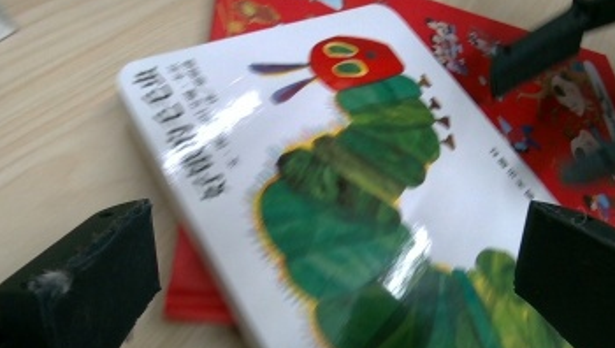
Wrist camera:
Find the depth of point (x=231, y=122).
0.129 m
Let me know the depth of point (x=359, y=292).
0.116 m
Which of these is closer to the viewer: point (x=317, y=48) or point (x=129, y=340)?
point (x=129, y=340)
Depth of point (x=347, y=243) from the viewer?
0.119 m
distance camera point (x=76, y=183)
0.123 m
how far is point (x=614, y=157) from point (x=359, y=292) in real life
0.097 m
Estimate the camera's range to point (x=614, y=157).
0.128 m
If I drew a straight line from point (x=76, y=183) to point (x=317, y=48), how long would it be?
0.102 m
